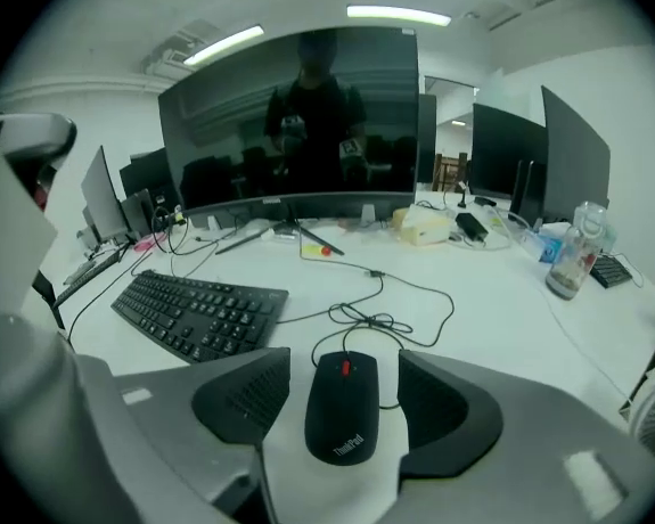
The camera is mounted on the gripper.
1. Is the black computer mouse located at (343, 410) out past 4.5 centimeters from the camera?
A) Yes B) No
A)
2. Depth reading at the spot at (269, 343)?
A) 19 centimeters B) 35 centimeters C) 10 centimeters D) 6 centimeters
A)
3. how far apart the spot at (458, 245) and the spot at (494, 316)
A) 13 centimeters B) 4 centimeters C) 21 centimeters D) 8 centimeters
C)
4. I want the one farther from the camera, the white bench located at (491, 322) or the spot at (458, 245).
A) the spot at (458, 245) B) the white bench located at (491, 322)
A)
5. I'd like the distance from the camera to the spot at (393, 365).
A) 16 centimeters B) 28 centimeters
A)
6. Q: distance between the black computer mouse located at (343, 410) and the white bench located at (491, 322)?
A) 13 centimeters B) 23 centimeters
B)
